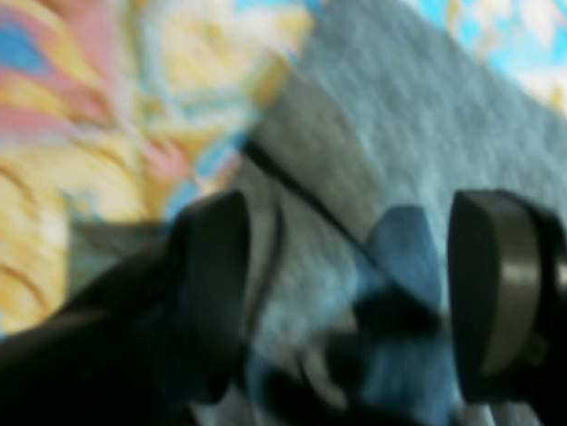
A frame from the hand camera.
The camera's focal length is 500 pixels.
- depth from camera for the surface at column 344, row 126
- 15.0 centimeters
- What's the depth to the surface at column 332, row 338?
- 13.2 centimeters
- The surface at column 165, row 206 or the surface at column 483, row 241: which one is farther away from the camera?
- the surface at column 165, row 206
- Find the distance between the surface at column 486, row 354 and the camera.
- 7.9 centimeters
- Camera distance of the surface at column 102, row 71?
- 15.7 centimeters
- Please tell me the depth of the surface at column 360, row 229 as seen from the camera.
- 13.9 centimeters
